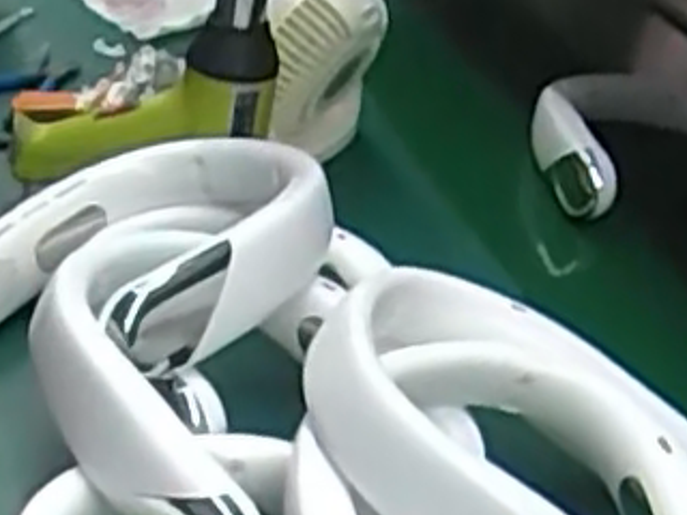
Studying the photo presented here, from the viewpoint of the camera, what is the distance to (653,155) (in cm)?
114.7

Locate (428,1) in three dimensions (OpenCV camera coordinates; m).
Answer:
(0.093, -0.283, 1.467)

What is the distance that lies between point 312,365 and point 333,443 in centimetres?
5.7

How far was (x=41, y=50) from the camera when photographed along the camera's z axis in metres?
1.037

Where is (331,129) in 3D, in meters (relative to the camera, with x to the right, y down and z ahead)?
(-0.009, -0.097, 0.996)

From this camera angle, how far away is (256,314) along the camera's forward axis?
2.247ft

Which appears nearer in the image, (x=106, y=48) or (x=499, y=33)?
(x=106, y=48)

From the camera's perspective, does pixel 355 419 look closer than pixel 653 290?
Yes

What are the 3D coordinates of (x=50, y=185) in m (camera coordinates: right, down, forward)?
(-0.179, -0.044, 0.788)

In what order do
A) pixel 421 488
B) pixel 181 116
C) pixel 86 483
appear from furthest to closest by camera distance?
pixel 181 116, pixel 86 483, pixel 421 488

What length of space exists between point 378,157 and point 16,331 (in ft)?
1.308

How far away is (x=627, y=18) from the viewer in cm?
156.1

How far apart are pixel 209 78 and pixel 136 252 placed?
17.0 cm

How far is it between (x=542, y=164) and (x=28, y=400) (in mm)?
503

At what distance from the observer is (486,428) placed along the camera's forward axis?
672 millimetres

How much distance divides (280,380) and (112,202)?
0.601ft

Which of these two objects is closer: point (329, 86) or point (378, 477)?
point (378, 477)

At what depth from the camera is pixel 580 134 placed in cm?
102.9

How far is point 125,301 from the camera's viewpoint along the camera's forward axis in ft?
2.058

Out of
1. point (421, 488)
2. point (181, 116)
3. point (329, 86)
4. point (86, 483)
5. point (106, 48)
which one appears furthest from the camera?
point (106, 48)

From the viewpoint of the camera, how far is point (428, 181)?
1043 millimetres

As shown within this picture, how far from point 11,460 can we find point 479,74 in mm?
992

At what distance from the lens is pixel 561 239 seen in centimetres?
103.0
